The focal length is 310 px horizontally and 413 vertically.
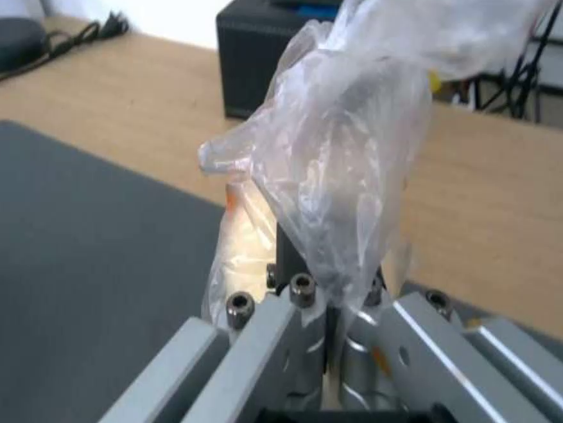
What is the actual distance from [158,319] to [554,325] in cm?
30.9

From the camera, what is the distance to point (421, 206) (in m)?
0.318

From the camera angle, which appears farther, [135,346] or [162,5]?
[162,5]

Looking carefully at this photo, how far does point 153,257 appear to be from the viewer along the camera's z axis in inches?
10.91

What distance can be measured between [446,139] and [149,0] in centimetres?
52.3

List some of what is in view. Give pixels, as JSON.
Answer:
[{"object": "small clear bag", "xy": [337, 188]}]

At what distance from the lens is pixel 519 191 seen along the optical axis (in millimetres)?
334

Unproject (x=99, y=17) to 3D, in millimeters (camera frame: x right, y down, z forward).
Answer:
(-364, -291, 628)

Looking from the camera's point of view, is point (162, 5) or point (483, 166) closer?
point (483, 166)

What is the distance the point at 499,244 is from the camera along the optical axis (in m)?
0.289

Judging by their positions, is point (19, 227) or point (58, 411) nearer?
point (58, 411)

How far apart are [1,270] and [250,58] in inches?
10.86

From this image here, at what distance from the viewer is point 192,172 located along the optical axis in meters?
0.347

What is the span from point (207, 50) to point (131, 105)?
169mm

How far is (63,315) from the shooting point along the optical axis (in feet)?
0.802

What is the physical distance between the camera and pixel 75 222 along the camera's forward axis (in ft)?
0.986

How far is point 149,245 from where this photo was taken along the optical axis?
0.285 m

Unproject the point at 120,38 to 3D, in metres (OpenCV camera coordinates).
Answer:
(-0.293, -0.236, 0.571)
